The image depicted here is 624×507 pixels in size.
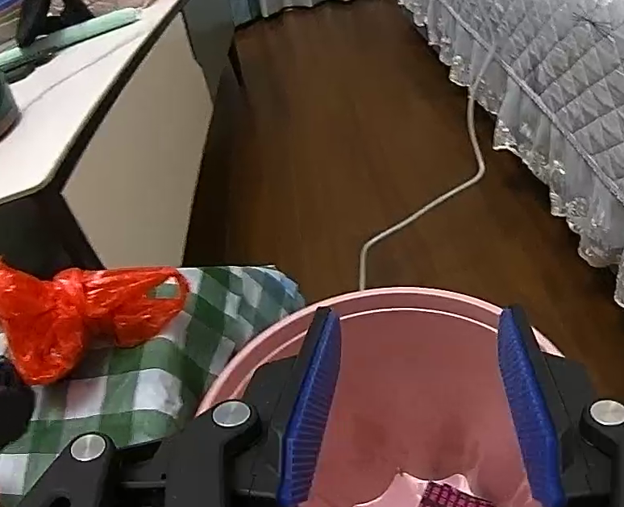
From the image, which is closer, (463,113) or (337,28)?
(463,113)

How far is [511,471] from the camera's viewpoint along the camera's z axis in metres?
0.39

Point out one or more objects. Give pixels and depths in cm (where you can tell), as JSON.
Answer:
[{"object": "white cable", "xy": [480, 168]}, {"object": "white cabinet", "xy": [39, 156], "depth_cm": 36.3}]

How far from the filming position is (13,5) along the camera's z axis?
0.71 m

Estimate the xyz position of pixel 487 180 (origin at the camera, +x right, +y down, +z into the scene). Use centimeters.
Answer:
(32.2, -13.4, 86.5)

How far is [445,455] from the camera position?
0.45m

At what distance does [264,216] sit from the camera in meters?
0.94

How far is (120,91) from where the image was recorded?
1.589 ft

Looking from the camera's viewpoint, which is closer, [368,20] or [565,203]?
[565,203]

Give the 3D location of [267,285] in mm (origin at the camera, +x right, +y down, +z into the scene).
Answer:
(-43, 31, 473)

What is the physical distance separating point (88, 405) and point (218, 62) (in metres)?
0.92

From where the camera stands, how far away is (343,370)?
0.39m

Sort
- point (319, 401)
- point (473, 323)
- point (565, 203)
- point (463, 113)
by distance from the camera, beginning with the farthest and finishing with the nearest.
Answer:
point (463, 113), point (565, 203), point (473, 323), point (319, 401)

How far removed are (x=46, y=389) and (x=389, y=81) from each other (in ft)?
3.83

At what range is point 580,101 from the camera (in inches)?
19.74

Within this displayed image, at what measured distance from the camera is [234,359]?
342 millimetres

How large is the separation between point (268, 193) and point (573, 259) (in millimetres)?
595

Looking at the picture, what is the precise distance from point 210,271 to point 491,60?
624 mm
